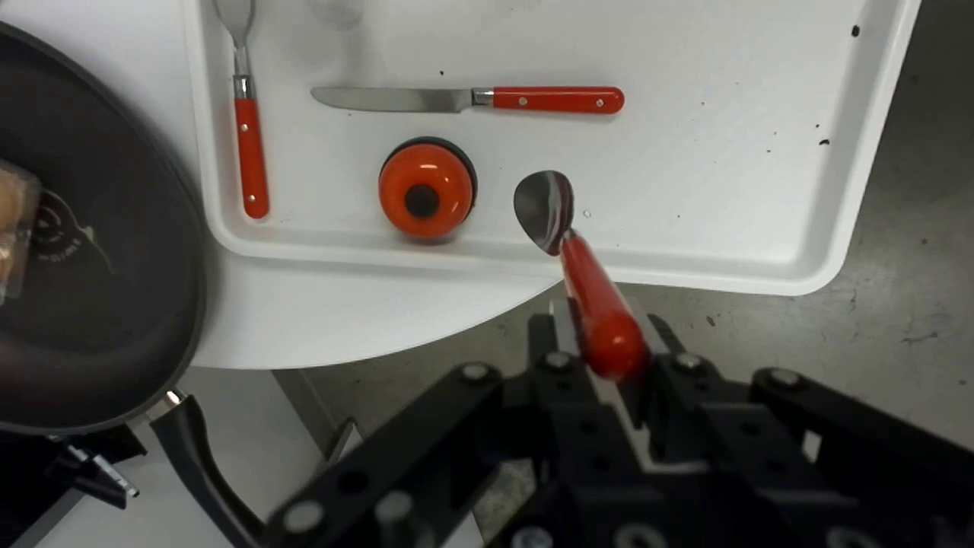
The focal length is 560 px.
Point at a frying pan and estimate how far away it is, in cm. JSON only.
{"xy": [103, 318], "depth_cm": 47.0}
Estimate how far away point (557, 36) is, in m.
0.37
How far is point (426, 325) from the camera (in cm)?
44.9
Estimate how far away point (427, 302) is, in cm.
44.2
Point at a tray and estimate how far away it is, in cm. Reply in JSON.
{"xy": [718, 176], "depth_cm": 39.6}
